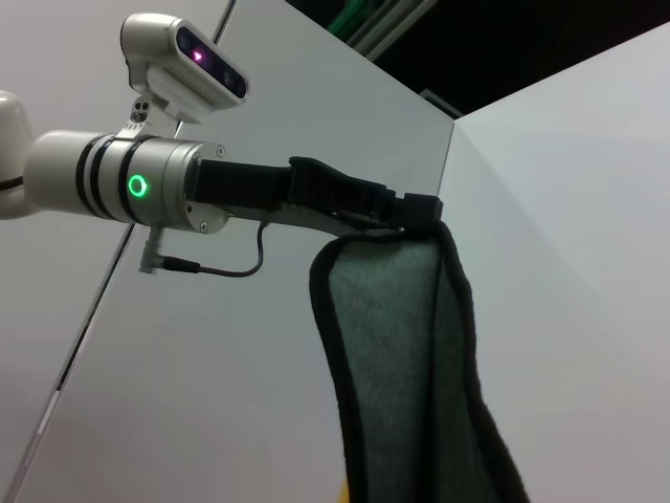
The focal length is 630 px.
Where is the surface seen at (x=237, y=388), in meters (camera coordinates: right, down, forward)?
(-0.125, 0.161, 0.758)

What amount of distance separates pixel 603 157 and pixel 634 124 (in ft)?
0.167

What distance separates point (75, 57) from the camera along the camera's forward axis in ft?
2.546

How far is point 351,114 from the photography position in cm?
94.0

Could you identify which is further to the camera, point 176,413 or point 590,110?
point 590,110

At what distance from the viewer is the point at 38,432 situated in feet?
2.123

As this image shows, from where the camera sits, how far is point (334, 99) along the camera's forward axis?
3.051 ft

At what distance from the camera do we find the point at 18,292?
2.211 feet

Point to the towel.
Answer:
(403, 347)

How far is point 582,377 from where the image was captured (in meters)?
0.651

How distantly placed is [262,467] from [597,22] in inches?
88.73

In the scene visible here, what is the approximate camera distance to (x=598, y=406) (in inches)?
24.50

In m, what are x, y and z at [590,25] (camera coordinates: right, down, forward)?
(0.941, -0.862, 2.423)

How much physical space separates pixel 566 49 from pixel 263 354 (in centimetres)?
222.3

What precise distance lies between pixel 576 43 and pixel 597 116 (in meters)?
1.908

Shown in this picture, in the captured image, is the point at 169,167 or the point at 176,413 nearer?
the point at 169,167

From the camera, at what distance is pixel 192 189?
15.22 inches

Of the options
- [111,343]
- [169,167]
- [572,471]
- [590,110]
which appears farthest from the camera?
[590,110]
